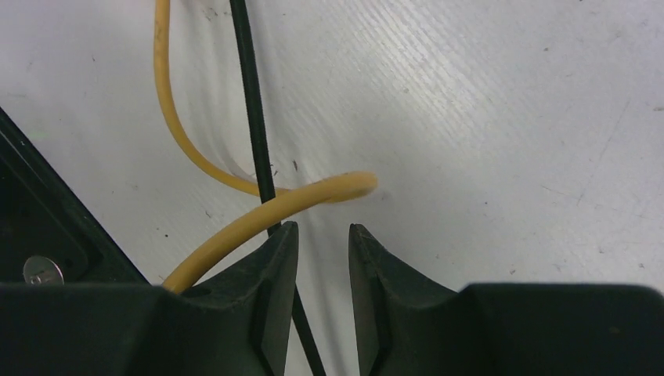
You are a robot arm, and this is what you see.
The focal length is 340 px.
Prompt: How far is the spot at (529, 202) to the spot at (546, 36)?
1. 19.7 cm
2. 11.9 cm
3. 7.2 cm
Response: 3

Prompt: What depth does the camera see the spot at (539, 274) at?
1. 10.6 cm
2. 16.2 cm
Response: 2

Prompt: Is the spot at (502, 139) or is the spot at (603, 336) the farther one from the camera?
1. the spot at (603, 336)
2. the spot at (502, 139)
Response: 2

Prompt: Work out how far the spot at (529, 202) is from the camera's viewpoint.
1. 7.2 cm
2. 15.6 cm
Response: 2

